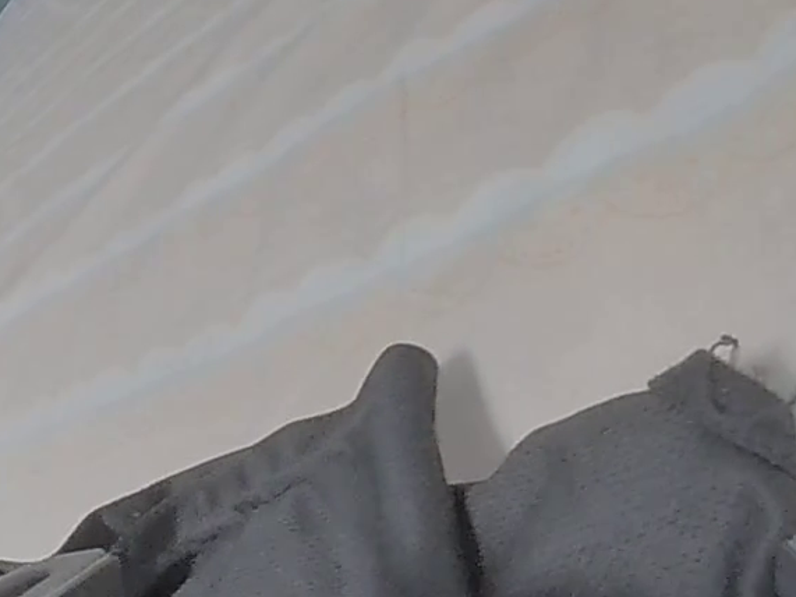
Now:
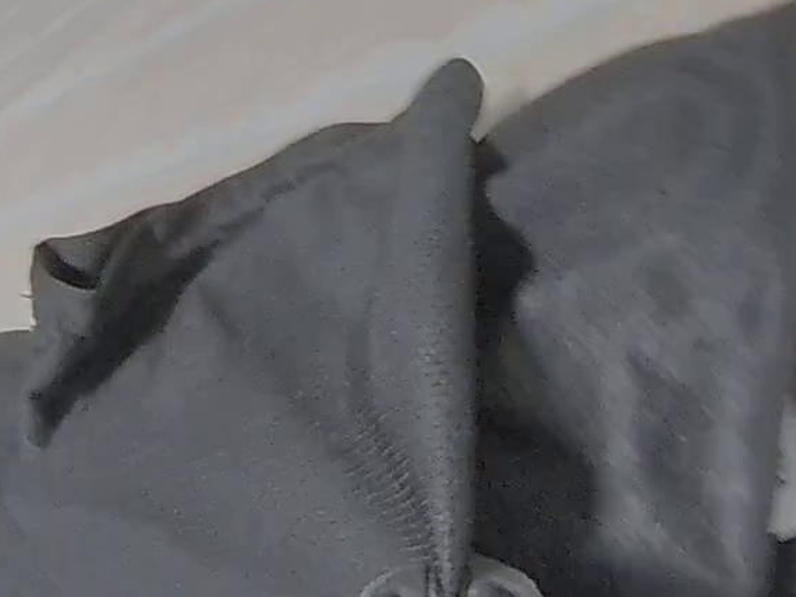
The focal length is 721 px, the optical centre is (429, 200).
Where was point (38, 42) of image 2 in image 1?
out of view
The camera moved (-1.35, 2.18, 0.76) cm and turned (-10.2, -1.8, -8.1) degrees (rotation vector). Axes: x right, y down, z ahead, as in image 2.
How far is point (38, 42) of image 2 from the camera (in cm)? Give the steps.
In image 1: out of view, so can't triangulate
Estimated depth ≈ 43.1 cm
